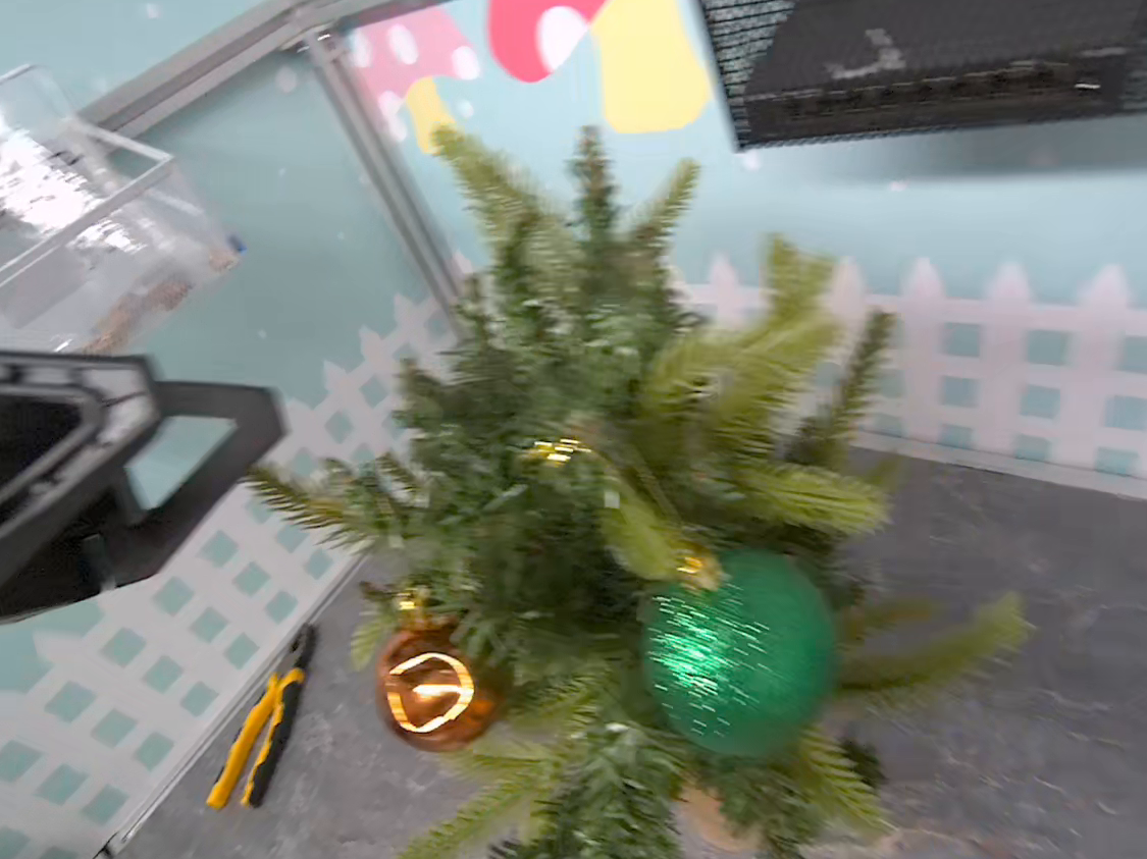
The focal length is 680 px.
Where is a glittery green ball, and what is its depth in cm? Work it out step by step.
Pixel: (739, 652)
Endpoints: (661, 707), (831, 608)
Span in the image = sqrt((831 - 661)**2 + (707 - 608)**2) = 197 px
Physical span ~ 5.7 cm
Depth = focal length * physical span / span in the image = 680 * 5.7 / 197 = 19.7 cm
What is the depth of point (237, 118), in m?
0.650
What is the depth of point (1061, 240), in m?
0.471
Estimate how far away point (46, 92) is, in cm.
50.1
